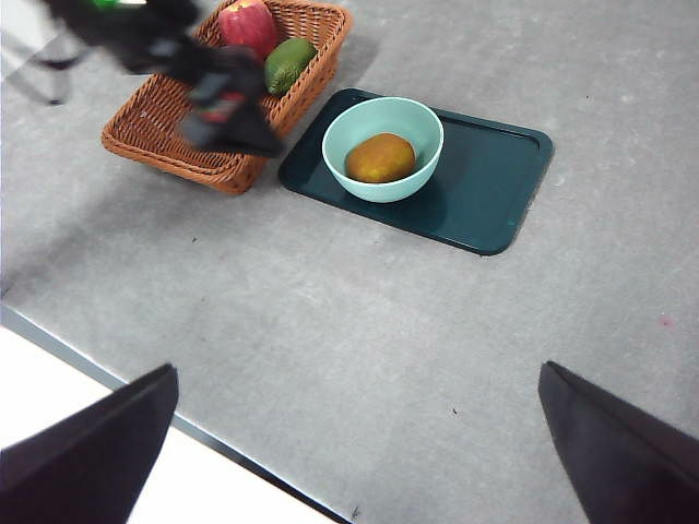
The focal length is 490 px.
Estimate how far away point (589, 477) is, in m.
0.100
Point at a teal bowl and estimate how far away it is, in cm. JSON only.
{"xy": [409, 119], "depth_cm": 51.5}
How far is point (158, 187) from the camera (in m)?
0.580
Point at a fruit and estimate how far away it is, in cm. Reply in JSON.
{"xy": [384, 158], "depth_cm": 48.6}
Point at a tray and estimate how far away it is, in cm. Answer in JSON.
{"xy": [472, 204], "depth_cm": 49.4}
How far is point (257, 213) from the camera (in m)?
0.537
